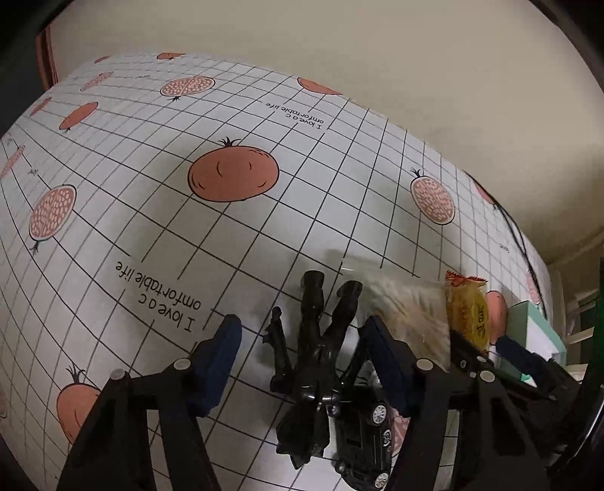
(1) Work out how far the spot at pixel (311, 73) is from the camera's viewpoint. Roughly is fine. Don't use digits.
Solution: Twenty-six centimetres
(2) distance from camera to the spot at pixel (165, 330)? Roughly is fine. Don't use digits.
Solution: Eleven centimetres
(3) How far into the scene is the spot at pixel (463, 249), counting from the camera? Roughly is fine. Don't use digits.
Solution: Twenty centimetres
